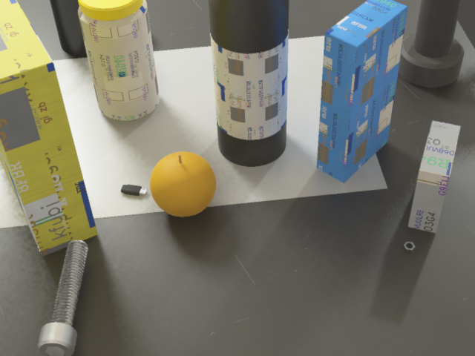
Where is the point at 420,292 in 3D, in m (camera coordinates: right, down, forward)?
(0.168, 0.105, 0.690)

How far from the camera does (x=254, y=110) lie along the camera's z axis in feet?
2.47

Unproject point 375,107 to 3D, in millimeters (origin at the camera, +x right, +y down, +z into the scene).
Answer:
(139, -71, 757)

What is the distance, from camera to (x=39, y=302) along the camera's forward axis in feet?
2.28

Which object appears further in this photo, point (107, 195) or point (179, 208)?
point (107, 195)

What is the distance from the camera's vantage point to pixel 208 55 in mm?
951

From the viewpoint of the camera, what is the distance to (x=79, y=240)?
714 millimetres

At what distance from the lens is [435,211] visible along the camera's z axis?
71.6 centimetres

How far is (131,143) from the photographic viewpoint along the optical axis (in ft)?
2.76

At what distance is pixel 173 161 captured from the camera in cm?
73.4

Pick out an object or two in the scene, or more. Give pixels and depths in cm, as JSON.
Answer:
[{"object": "plug", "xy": [133, 190], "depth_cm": 78.4}, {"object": "box", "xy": [433, 176], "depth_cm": 68.6}]

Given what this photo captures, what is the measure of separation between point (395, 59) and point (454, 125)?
86 mm

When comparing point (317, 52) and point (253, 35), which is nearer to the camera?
point (253, 35)

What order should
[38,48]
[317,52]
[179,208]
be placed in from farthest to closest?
[317,52], [179,208], [38,48]

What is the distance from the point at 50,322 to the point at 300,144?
33.8 centimetres

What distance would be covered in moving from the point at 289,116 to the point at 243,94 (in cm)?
13.8

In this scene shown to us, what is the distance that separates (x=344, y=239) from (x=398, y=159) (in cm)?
13.0

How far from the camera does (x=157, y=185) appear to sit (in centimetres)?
73.0
